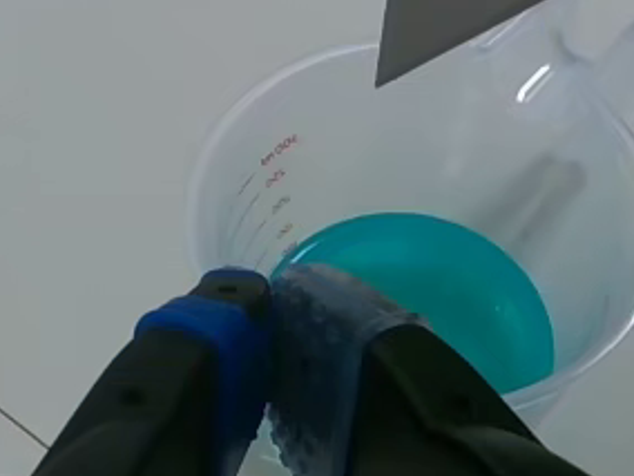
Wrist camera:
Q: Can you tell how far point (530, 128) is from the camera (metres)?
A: By my estimate, point (530, 128) is 0.233 m from the camera.
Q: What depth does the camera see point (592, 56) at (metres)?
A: The z-distance from the camera to point (592, 56) is 0.320 m.
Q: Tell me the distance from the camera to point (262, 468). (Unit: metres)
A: From the lens, point (262, 468) is about 0.246 m away.
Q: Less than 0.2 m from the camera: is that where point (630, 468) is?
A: no
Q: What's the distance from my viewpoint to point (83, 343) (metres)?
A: Point (83, 343) is at a depth of 0.271 m.
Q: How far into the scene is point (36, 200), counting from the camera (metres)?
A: The distance between the lens and point (36, 200) is 0.303 m.
